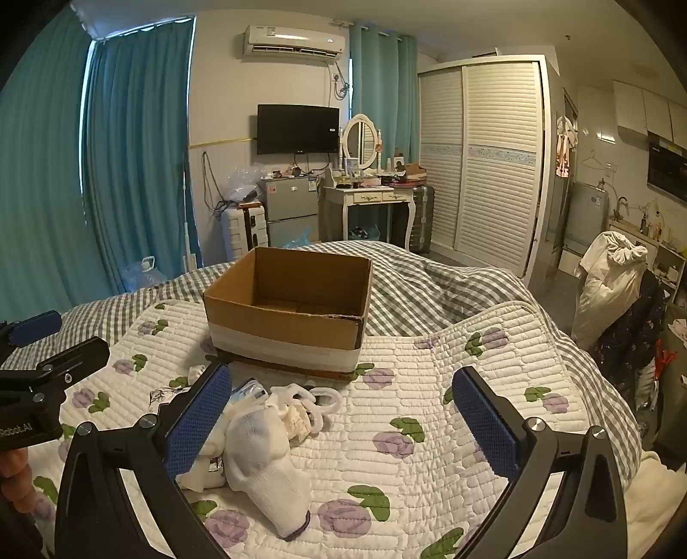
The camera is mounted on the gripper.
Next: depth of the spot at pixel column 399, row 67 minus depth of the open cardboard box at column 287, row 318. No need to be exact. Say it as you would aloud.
One hundred seventy centimetres

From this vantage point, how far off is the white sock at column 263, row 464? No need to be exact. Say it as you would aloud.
Eighteen centimetres

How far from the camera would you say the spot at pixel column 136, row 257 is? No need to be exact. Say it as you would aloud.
One hundred sixty-eight centimetres

